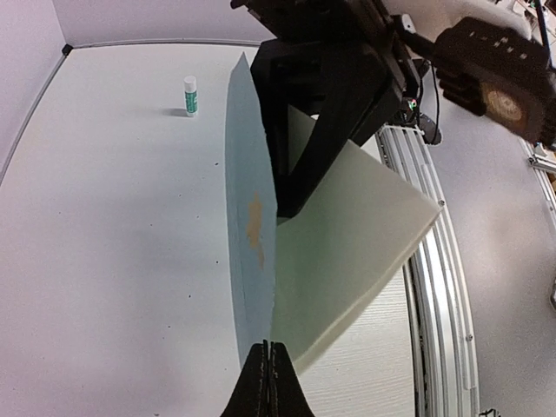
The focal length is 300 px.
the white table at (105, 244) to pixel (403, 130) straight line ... 57 cm
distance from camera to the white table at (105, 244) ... 38 cm
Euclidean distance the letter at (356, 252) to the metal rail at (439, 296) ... 39 cm
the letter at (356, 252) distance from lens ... 11 cm
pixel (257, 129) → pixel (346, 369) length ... 35 cm
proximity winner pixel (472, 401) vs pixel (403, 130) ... pixel (472, 401)
